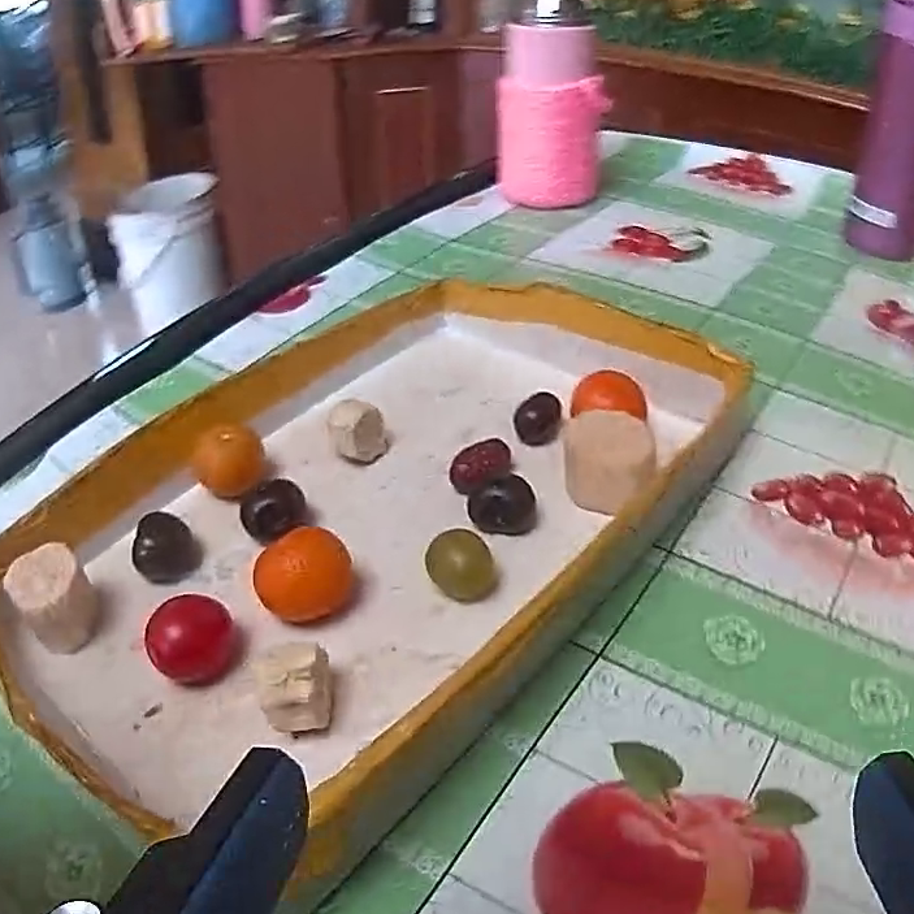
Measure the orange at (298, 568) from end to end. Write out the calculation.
True size ≈ 3.2 cm
Opposite edges: (280, 539), (329, 615)
Apparent size = √((329 − 280)² + (615 − 539)²) = 90 px
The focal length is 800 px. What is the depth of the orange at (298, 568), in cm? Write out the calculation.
Depth = focal length × true size / apparent size = 800 × 3.2 / 90 = 28.4 cm
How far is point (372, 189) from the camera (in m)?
1.514
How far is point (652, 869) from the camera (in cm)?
21.9
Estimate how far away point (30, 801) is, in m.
0.215
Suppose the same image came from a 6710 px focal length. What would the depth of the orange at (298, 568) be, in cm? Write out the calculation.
Depth = focal length × true size / apparent size = 6710 × 3.2 / 90 = 238.6 cm
